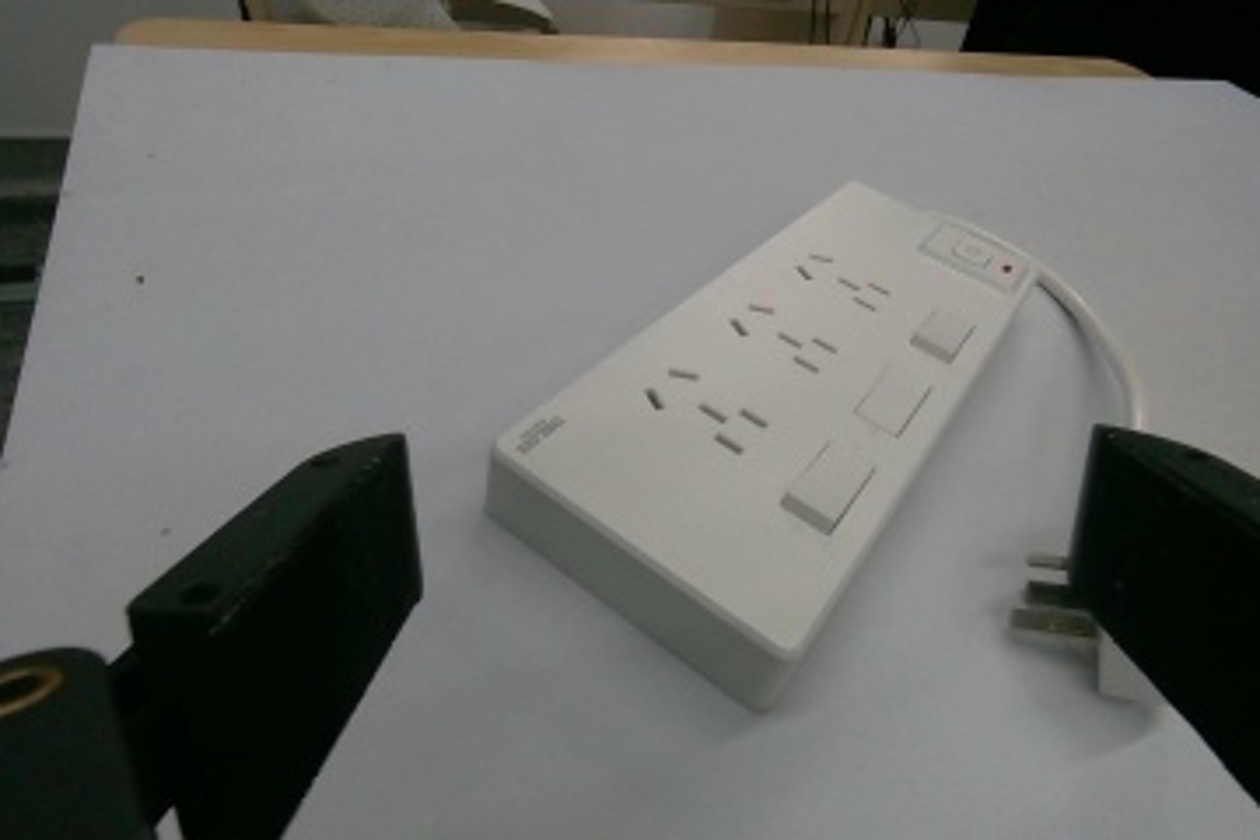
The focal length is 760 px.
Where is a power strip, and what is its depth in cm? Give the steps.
Position in the image: (771, 421)
Edge pixels: (653, 325), (903, 492)
Apparent span = sqrt((903 - 653)^2 + (492 - 325)^2) = 301 px
True span: about 8.5 cm
Depth = focal length * true span / apparent span = 760 * 8.5 / 301 = 21.5 cm
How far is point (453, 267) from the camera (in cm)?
27.0
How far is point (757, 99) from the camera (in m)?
0.427
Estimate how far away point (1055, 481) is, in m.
0.245
